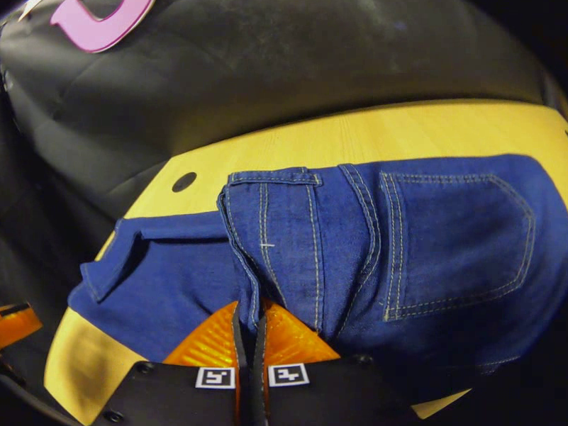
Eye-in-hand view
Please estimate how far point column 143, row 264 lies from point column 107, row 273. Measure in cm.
The distance of point column 143, row 264 from point column 107, row 273 is about 4.8 centimetres.
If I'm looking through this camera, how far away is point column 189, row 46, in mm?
The depth of point column 189, row 46 is 204 millimetres.
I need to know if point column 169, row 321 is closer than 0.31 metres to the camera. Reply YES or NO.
YES
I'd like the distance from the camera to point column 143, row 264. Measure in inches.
Point column 143, row 264 has a depth from the camera of 7.4 inches.
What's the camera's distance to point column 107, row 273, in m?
The camera sees point column 107, row 273 at a depth of 0.174 metres.
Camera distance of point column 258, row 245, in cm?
Point column 258, row 245 lies at roughly 13.4 centimetres from the camera.
